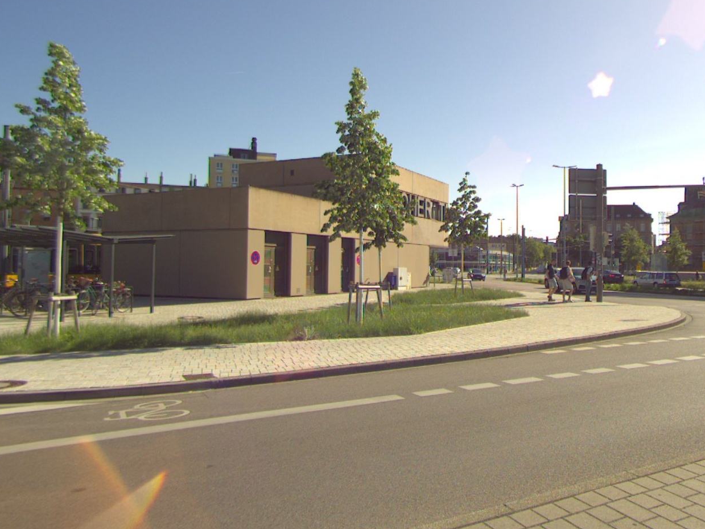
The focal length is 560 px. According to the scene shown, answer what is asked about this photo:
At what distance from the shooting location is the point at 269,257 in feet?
84.7

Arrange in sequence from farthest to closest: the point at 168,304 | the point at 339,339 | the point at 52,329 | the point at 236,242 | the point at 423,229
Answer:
the point at 423,229
the point at 236,242
the point at 168,304
the point at 52,329
the point at 339,339

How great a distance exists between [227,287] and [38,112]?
1346 centimetres

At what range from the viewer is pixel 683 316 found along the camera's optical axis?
15.4 m

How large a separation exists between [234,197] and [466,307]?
12.3 m

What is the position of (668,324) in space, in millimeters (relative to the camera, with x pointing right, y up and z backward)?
(7809, -1442, -13041)

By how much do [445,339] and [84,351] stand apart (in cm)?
625

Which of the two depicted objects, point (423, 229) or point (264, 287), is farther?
point (423, 229)

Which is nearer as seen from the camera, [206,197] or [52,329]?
[52,329]

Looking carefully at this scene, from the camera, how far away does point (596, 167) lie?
2485 centimetres

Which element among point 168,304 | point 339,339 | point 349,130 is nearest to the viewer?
point 339,339

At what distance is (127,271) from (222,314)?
11.4 m

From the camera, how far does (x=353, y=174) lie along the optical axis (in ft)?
43.2

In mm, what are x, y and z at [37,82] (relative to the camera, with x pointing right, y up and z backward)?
(-6205, 3492, -11975)

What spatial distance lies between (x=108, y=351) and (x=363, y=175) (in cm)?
646

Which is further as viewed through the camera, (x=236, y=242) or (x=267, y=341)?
(x=236, y=242)

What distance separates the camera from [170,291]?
86.5ft

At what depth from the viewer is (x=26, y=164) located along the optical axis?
38.1 feet

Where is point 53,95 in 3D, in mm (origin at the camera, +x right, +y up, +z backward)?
(-5963, 3278, -12077)

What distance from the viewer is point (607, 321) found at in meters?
13.0

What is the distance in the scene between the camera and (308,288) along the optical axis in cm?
2796

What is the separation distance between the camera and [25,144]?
39.5ft

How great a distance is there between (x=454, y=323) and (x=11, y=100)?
10227 mm
